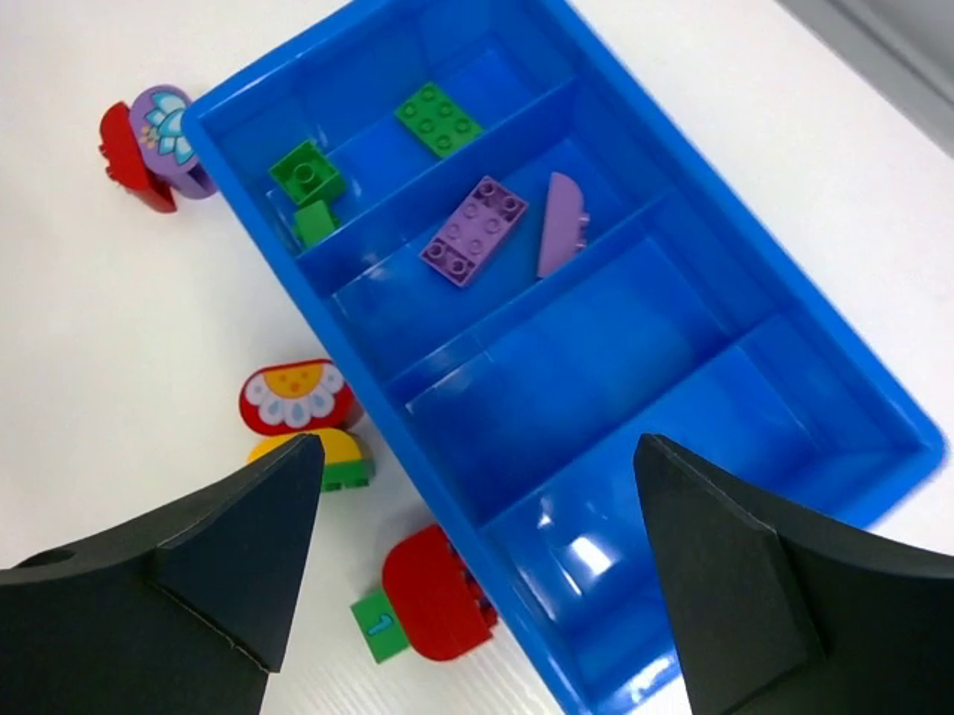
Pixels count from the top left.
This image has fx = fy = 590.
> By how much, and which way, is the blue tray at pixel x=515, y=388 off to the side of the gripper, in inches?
right by 0.8 in
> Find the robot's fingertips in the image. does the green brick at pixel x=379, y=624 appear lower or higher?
lower
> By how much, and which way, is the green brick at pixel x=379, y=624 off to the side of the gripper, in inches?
left by 2.0 in
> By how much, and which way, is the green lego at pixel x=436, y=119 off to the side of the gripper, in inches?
left by 1.1 in
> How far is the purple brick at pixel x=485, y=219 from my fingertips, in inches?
roughly 8.5 in
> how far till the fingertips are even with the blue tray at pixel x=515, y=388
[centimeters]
roughly 13.2 cm
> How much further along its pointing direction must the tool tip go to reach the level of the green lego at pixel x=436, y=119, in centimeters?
roughly 27.1 cm
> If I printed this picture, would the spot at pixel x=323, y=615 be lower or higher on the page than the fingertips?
lower
